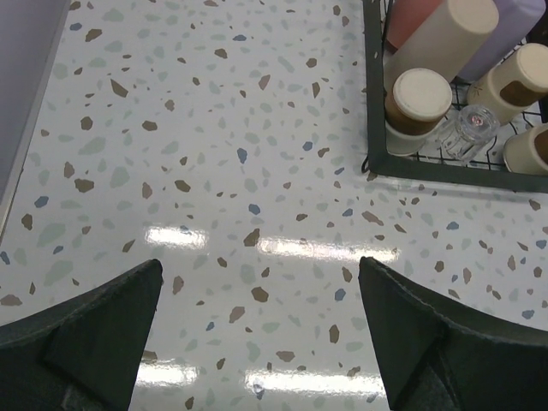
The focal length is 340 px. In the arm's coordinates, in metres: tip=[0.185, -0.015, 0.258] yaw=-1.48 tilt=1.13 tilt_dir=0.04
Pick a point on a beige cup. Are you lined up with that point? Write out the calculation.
Beige cup: at (526, 150)
Spot straight below the gripper: (242, 289)
Offset right in the image ≈ 0.354 m
Offset up in the image ≈ 0.173 m
Image right, in the arm's axes = (cos(yaw), sin(yaw)) = (cos(-1.48), sin(-1.48)) = (0.091, -0.996)
Image up, in the arm's axes = (-sin(yaw), cos(yaw)) = (0.996, 0.091)
Move = offset right × image right + offset up × image up = 0.354 × (0.091, -0.996) + 0.173 × (0.996, 0.091) = (0.205, -0.337) m
Goal = tip + move = (0.185, -0.015) + (0.205, -0.337) = (0.390, -0.352) m
Length of the move = √(0.205² + (-0.337)²) = 0.394 m
Lined up (within 0.02 m)? 0.394 ≥ 0.02, so no
